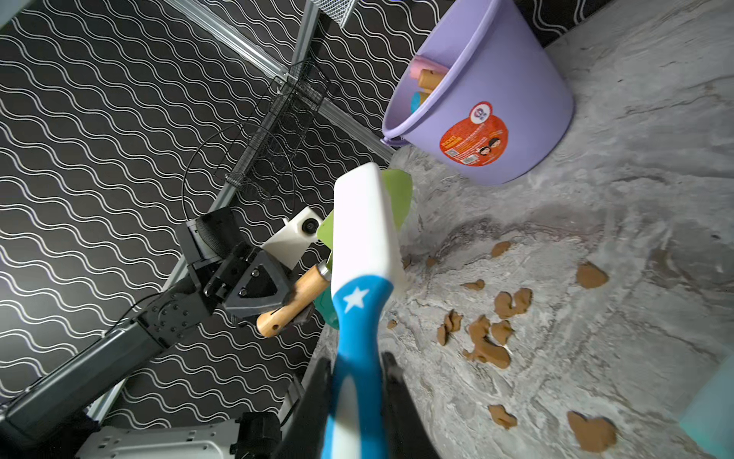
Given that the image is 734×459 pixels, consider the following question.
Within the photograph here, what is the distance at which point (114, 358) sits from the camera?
0.989ft

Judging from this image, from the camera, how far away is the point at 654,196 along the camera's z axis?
0.22 meters

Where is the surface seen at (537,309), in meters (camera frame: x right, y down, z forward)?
(0.186, 0.081, 0.261)

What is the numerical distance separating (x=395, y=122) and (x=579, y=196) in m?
0.26

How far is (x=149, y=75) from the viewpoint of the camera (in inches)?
26.06

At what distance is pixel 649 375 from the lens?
0.18 meters

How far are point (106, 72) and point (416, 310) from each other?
87.7 centimetres

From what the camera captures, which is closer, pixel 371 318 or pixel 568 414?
pixel 371 318

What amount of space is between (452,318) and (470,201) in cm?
18.2

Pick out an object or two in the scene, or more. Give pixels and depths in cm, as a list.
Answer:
- brush [359, 254]: 12.9 cm

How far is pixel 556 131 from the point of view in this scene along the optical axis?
0.32 meters

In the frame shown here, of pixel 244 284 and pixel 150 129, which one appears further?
pixel 150 129

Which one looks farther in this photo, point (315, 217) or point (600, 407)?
point (315, 217)

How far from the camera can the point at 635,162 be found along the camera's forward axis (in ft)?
0.80

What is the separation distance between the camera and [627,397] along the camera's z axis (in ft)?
0.60

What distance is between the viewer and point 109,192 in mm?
600

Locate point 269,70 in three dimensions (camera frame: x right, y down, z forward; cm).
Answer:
(-26.3, -44.1, 78.8)

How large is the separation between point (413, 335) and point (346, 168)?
59.7 cm
